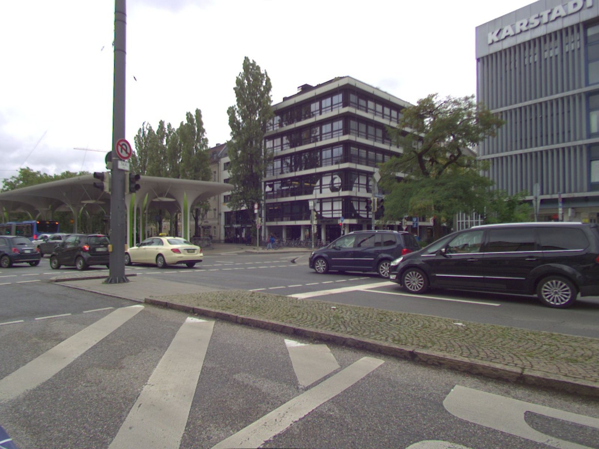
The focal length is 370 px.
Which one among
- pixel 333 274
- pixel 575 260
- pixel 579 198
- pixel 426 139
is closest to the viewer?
pixel 575 260

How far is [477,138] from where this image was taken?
19.1m

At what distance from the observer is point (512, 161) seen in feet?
115

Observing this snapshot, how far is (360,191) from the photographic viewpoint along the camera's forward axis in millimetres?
52296

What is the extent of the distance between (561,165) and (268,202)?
3831 centimetres

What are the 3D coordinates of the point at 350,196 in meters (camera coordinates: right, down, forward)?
(6.50, -3.53, 48.85)

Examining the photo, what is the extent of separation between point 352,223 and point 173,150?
44472 mm

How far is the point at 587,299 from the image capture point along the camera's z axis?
7587 millimetres

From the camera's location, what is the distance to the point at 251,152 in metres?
53.4

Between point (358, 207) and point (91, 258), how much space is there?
40.6m

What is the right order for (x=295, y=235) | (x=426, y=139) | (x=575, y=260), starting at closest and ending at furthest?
(x=575, y=260)
(x=426, y=139)
(x=295, y=235)

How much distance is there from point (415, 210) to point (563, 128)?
842 inches

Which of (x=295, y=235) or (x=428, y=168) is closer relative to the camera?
(x=428, y=168)

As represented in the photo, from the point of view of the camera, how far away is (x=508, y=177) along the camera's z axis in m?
35.1

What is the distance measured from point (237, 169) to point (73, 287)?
1783 inches

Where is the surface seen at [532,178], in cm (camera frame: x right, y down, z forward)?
(1995, -387, 3383)

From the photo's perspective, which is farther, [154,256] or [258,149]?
[258,149]

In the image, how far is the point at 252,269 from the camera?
1745 cm

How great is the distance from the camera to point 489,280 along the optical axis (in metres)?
8.51

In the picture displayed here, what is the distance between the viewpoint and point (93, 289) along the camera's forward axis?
9.15 m

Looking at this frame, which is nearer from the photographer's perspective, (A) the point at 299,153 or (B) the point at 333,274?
(B) the point at 333,274

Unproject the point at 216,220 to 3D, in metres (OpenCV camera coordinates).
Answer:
(-16.68, -0.83, 73.54)

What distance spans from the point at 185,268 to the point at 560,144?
101 feet
